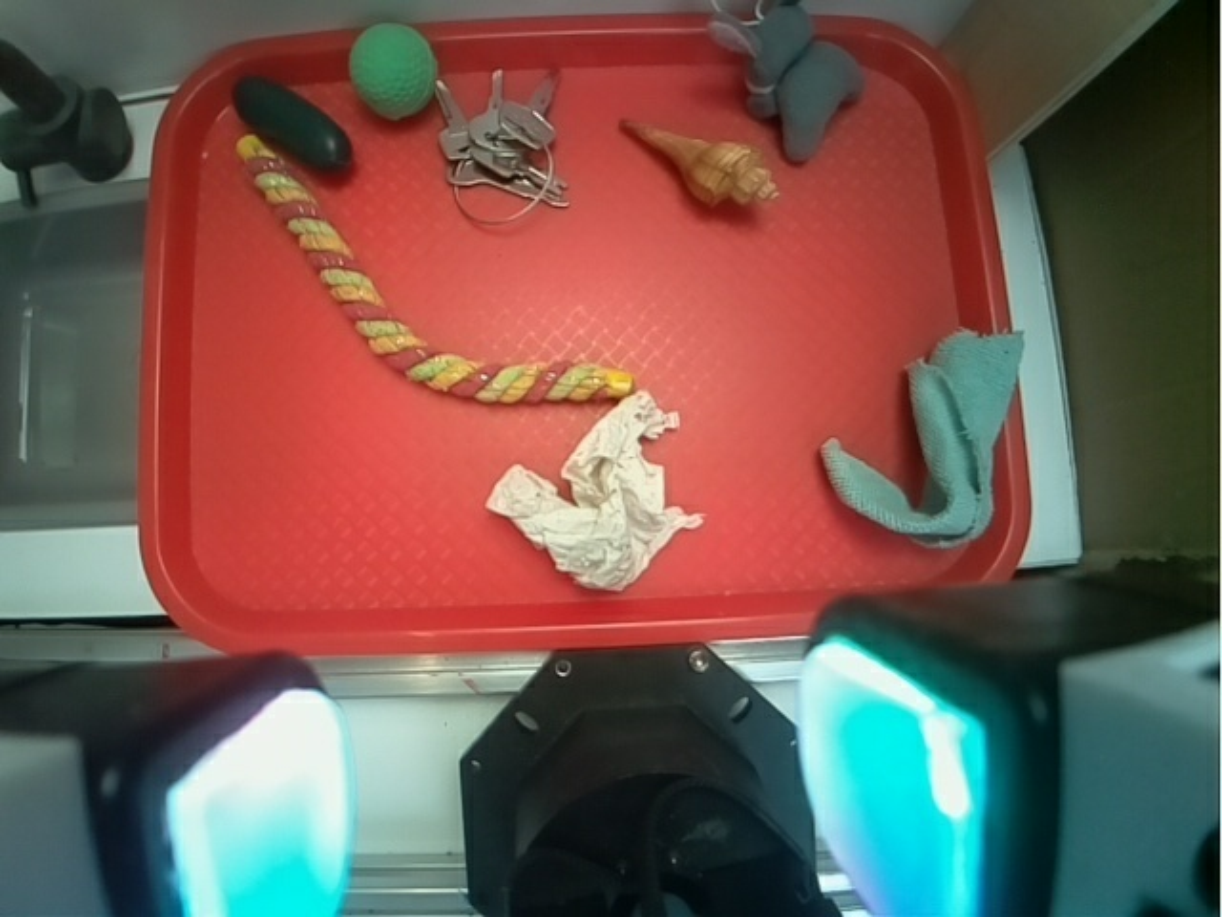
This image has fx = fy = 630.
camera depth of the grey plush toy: 0.31 meters
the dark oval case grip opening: 0.03 meters
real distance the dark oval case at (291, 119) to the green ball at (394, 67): 0.06 meters
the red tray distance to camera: 0.31 meters
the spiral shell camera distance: 0.31 meters
